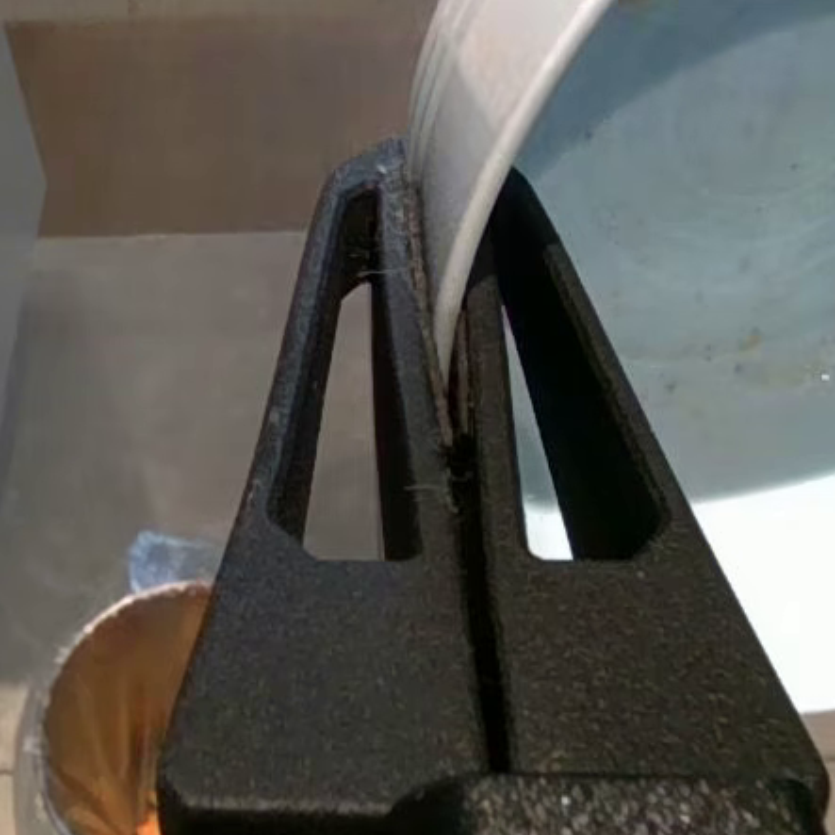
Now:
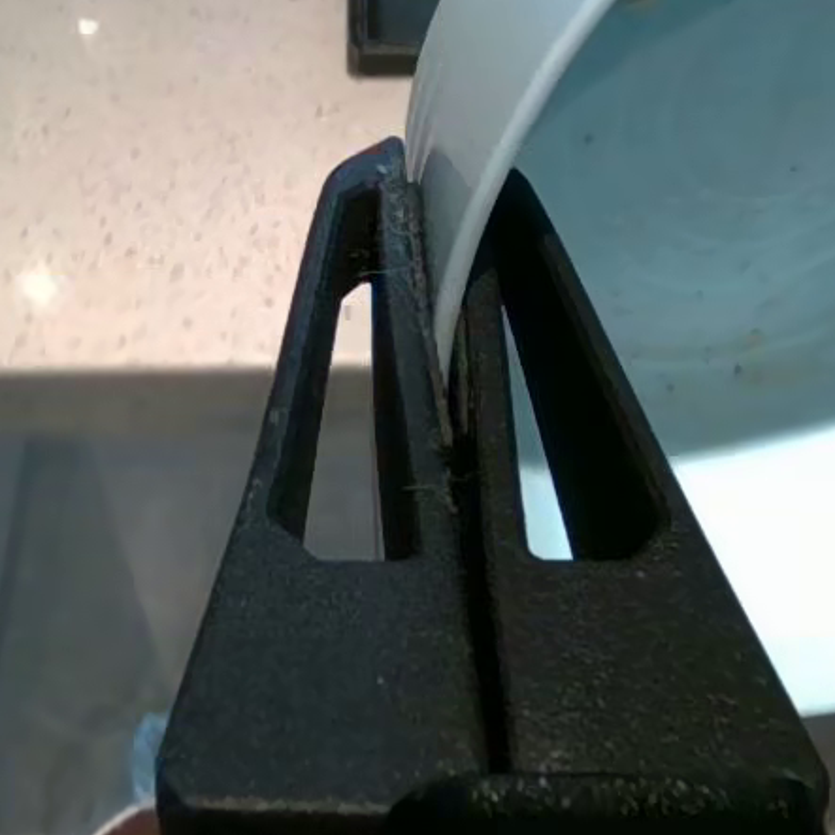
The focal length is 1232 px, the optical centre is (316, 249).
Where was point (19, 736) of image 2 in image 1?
[19, 588]
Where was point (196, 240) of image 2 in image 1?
out of view
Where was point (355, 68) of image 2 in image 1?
out of view
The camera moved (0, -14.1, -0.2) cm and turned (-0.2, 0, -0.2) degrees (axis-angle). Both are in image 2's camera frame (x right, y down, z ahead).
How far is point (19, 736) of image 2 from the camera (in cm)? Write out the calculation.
Match in image 1: (19, 588)
Lens distortion: small
With the camera's turn undone = (19, 588) rotated by (0.2, 0, 0.2) degrees = (18, 582)
Parallax in y = 582 − 736 = -154 px
Pixels from centre = 582 − 249 = 333 px
Depth = (focal length × move down − pixels from centre × move ahead) / parallax = (1232 × (-14.1) − 333 × (-0.2)) / (-154) = (-17371.2 − (-66.6)) / (-154) = -17304.6 / (-154) = 112.4 cm
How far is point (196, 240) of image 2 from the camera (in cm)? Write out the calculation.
Match in image 1: out of view, so can't triangulate
Depth by eye ≈ 42.3 cm
